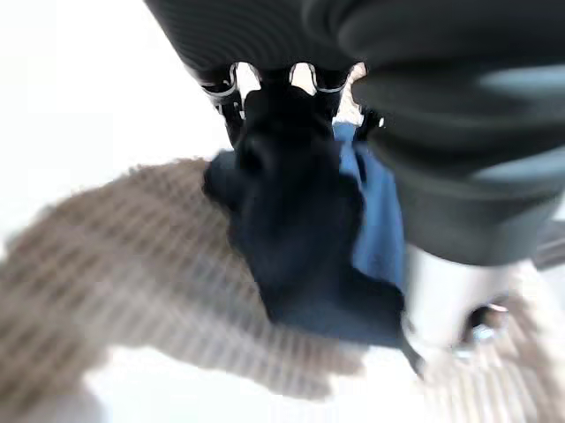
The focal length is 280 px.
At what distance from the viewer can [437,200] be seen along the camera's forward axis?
0.212ft

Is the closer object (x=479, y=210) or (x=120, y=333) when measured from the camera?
(x=479, y=210)

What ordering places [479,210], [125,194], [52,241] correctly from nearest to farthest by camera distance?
[479,210]
[52,241]
[125,194]

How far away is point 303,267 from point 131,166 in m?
0.098

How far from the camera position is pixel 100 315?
0.100m

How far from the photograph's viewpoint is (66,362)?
89mm

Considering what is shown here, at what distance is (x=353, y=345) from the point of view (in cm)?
15.9

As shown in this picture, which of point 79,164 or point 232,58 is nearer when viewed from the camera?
point 232,58

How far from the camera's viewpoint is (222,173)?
5.51 inches

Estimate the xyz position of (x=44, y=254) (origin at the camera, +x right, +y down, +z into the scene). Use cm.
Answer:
(-9.2, 1.0, 10.4)

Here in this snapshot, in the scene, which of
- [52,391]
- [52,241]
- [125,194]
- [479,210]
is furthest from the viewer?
[125,194]

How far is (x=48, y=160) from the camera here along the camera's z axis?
117mm

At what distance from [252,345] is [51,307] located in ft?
0.252

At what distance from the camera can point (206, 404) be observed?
0.347ft

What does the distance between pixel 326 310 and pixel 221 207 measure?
7.9 centimetres

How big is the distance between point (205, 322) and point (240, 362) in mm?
23

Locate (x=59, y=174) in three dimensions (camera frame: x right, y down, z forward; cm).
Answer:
(-9.7, -2.2, 11.7)

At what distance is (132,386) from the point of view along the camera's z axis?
0.313 feet

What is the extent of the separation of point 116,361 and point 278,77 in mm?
135

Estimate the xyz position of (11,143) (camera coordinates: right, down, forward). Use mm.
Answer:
(-112, -34, 111)

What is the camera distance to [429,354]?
3.94 inches

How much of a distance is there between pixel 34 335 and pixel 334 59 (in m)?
0.123
